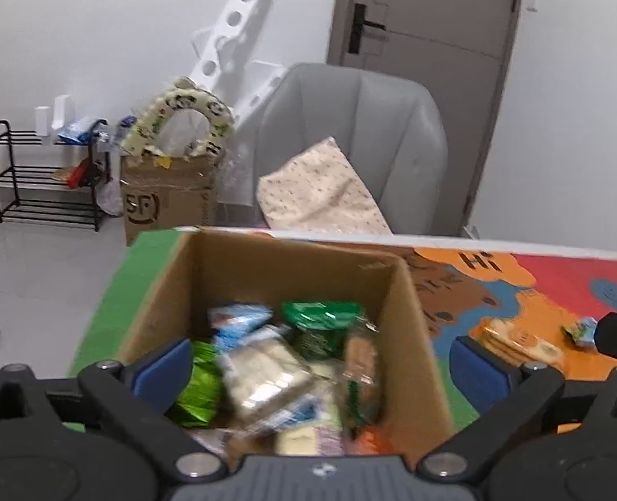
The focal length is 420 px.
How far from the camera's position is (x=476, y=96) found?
182.3cm

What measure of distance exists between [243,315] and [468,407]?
0.193 m

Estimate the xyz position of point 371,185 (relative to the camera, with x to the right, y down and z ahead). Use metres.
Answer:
(0.159, -0.167, 1.064)

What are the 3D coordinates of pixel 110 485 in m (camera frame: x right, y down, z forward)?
(-0.030, 0.036, 0.052)

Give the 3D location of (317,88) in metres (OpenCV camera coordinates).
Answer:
(0.020, -0.401, 0.999)

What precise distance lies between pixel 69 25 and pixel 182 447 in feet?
6.896

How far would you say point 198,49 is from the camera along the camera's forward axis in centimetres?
156.1

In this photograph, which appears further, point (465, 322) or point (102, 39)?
point (102, 39)

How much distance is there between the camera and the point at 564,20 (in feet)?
4.208

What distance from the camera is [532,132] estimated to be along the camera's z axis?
157.4cm

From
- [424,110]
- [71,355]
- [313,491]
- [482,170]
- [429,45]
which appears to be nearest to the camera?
[313,491]

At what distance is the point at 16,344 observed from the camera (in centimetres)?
116.6

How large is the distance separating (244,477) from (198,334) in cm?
28.6

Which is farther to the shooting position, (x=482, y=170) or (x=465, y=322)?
(x=482, y=170)

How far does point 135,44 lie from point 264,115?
1102mm

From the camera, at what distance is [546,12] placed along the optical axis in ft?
4.557

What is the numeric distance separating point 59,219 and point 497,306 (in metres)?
2.031

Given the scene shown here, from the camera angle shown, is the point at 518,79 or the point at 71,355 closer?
the point at 71,355

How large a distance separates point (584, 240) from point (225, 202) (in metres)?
1.536

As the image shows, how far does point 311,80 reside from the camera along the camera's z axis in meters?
0.997

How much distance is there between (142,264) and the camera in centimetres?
42.8

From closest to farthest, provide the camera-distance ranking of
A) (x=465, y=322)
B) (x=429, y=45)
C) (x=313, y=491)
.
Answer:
(x=313, y=491) → (x=465, y=322) → (x=429, y=45)

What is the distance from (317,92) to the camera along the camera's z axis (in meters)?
0.999
